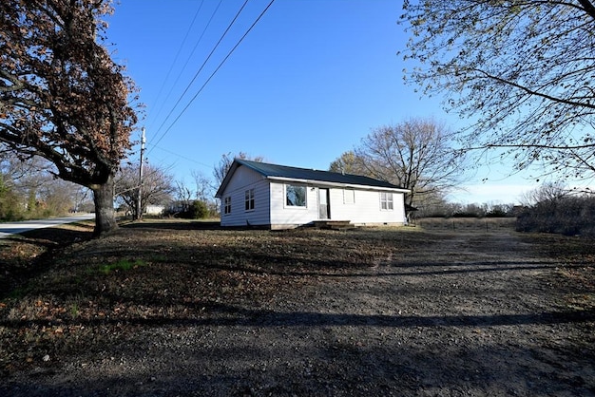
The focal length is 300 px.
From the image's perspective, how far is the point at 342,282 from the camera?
19.7ft

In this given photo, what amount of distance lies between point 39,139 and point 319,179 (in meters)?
13.0

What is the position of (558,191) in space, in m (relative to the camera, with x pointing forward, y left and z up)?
(7.35, -6.25, 0.17)

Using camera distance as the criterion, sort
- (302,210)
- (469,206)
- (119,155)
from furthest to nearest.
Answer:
(469,206) > (302,210) > (119,155)

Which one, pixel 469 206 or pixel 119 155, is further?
pixel 469 206

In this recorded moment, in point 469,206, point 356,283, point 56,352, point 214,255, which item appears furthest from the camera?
point 469,206

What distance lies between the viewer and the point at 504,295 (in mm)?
5159

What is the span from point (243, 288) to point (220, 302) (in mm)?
690

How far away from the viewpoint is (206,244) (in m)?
9.38

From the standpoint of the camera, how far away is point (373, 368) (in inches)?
116

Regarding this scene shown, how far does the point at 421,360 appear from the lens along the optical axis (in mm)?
3100

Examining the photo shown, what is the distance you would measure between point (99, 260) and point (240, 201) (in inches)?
495

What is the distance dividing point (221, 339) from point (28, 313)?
2.90 meters

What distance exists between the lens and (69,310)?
440 cm

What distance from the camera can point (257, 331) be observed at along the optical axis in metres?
3.82

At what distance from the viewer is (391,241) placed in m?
11.4

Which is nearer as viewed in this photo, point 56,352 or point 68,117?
point 56,352

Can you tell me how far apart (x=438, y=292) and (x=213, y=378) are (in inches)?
163

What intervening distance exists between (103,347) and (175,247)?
5.38 metres

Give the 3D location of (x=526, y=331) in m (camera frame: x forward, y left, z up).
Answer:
(3.80, -2.83, -1.65)

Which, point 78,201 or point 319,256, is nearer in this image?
point 319,256

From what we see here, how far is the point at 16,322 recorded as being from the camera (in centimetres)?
396

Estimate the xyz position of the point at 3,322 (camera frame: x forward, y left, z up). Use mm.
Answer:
(3955, 3856, -1625)
